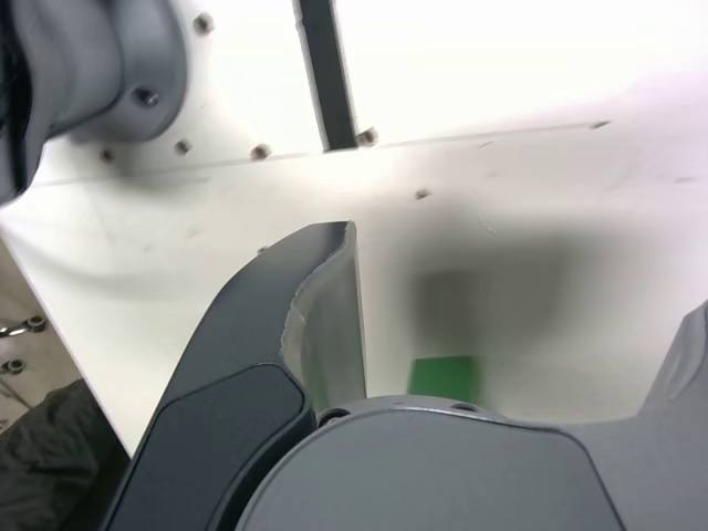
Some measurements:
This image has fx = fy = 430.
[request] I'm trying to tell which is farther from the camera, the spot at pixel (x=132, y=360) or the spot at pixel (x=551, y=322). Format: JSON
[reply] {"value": "spot at pixel (x=132, y=360)"}
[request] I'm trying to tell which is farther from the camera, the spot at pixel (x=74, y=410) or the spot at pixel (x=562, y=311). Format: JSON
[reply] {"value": "spot at pixel (x=74, y=410)"}
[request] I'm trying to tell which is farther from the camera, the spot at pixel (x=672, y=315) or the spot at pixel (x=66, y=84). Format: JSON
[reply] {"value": "spot at pixel (x=672, y=315)"}
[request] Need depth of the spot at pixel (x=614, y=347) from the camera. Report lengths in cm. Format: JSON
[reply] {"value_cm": 25.5}
